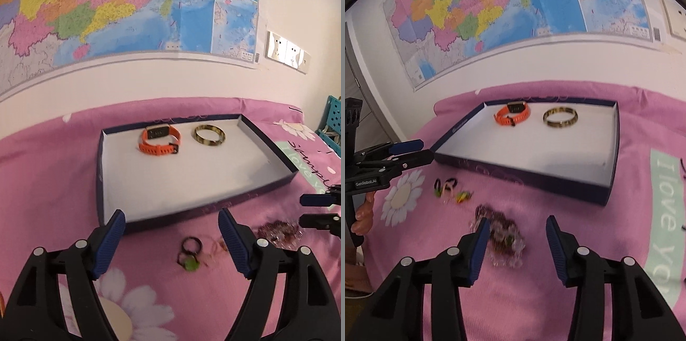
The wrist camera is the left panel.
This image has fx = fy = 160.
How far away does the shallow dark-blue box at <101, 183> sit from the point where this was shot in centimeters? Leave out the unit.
18.8
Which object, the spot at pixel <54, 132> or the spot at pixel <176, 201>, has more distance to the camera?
spot at pixel <54, 132>
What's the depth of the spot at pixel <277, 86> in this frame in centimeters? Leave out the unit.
38.4
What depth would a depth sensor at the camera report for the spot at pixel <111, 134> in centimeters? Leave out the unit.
27.2
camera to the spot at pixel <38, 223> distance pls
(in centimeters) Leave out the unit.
15.8
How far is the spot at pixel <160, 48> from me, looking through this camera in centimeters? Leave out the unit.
26.1
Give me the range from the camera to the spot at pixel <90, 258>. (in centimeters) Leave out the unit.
6.5
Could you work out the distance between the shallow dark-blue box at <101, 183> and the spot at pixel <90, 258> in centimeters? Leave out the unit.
13.4
